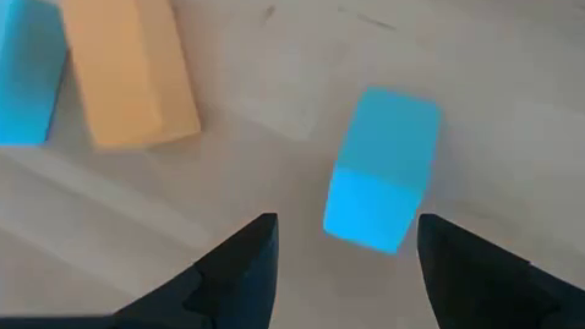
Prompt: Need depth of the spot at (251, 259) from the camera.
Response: Approx. 7.4 cm

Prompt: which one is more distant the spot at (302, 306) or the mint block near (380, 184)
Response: The spot at (302, 306)

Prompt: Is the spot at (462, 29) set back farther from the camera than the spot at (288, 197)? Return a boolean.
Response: False

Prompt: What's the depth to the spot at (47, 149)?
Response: Approx. 18.9 cm

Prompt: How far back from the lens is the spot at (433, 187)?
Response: Approx. 14.6 cm

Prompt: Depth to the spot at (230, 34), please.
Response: Approx. 16.2 cm

